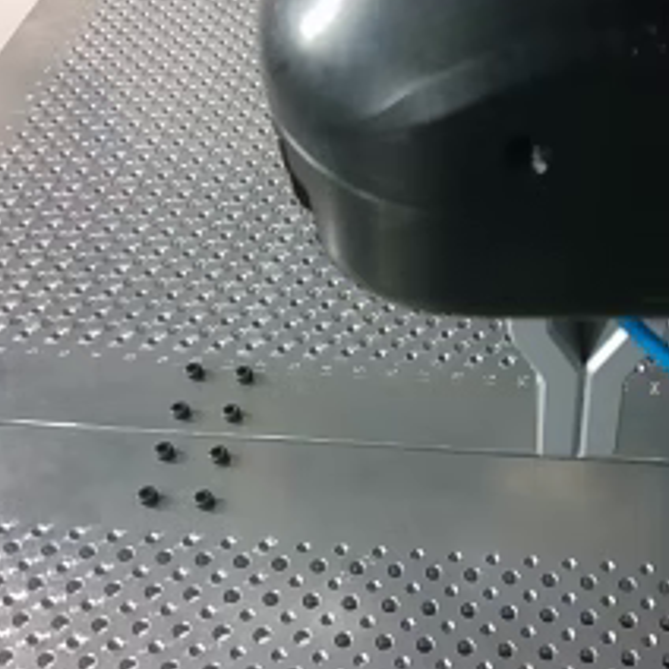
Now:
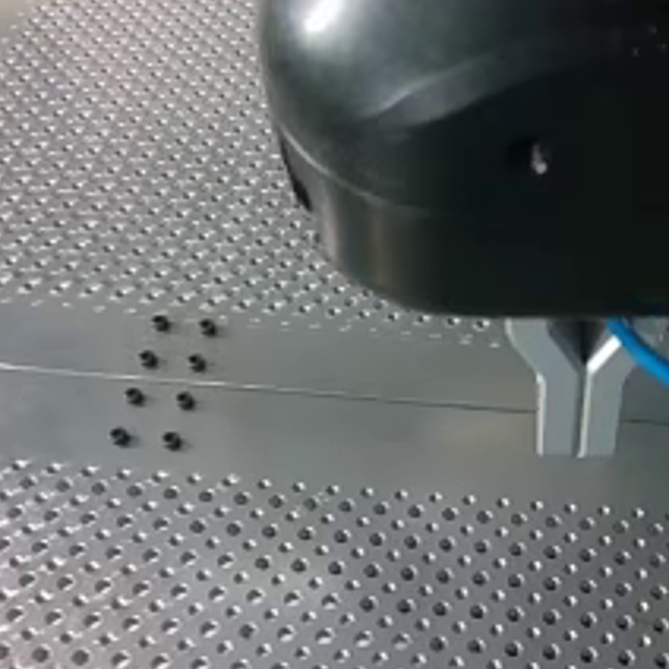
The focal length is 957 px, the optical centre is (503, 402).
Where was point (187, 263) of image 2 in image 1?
[224, 307]
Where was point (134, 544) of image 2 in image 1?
[162, 617]
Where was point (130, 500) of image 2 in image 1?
[160, 567]
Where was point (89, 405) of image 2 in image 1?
[118, 462]
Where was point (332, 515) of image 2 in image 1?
[380, 581]
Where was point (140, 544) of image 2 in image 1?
[169, 617]
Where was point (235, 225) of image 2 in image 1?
[274, 265]
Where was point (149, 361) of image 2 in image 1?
[182, 413]
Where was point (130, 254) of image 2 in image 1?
[164, 298]
